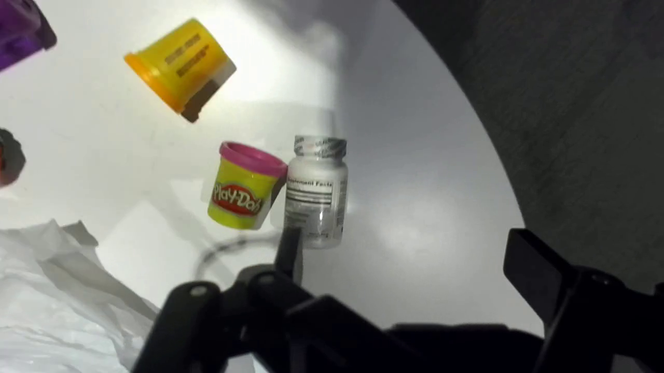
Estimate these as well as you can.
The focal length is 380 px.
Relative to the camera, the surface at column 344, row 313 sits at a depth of nine centimetres.
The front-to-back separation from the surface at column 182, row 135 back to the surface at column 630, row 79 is eighty-three centimetres.
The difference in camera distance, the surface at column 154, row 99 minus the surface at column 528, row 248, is sixteen centimetres.
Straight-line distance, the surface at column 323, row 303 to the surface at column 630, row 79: one hundred forty-one centimetres.
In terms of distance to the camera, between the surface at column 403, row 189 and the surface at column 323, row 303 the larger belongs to the surface at column 403, row 189.
